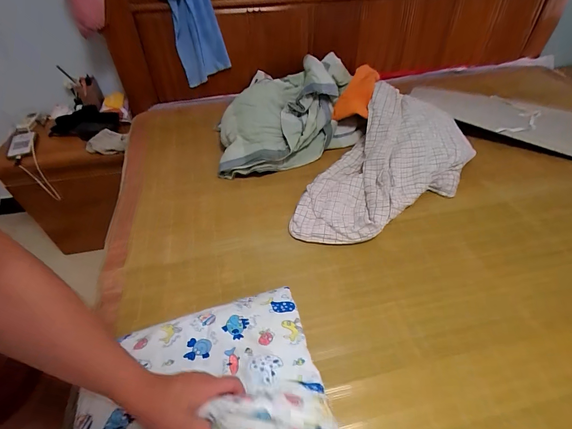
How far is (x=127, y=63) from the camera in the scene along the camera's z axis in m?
1.065

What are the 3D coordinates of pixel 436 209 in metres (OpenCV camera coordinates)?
(0.373, -0.013, 0.751)

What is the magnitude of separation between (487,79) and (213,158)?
3.629 feet

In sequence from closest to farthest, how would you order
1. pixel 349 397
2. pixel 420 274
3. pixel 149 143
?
pixel 349 397
pixel 420 274
pixel 149 143

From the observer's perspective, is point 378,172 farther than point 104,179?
No

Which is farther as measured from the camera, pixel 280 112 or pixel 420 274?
pixel 280 112

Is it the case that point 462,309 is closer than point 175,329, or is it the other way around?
point 175,329

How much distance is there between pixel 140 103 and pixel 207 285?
34.13 inches

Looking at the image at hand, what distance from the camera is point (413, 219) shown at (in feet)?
2.407

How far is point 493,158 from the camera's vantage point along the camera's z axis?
0.884m

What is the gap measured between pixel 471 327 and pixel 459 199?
355mm

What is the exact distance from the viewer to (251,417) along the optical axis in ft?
1.190

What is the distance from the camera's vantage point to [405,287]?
1.998ft

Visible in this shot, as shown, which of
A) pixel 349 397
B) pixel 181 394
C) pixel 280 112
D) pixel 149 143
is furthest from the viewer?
pixel 149 143

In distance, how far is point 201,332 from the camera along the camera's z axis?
0.478 meters

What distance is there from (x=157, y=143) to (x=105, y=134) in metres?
0.180

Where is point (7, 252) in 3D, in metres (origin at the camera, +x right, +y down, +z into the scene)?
(-0.268, 0.037, 0.291)

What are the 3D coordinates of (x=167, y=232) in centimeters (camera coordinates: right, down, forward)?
(-28.7, 4.3, 73.6)

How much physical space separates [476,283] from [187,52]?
1107 millimetres

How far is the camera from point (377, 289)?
1.982 ft

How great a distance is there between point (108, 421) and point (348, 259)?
478 mm

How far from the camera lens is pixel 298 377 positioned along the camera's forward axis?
434 mm

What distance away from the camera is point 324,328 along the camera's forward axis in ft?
1.792
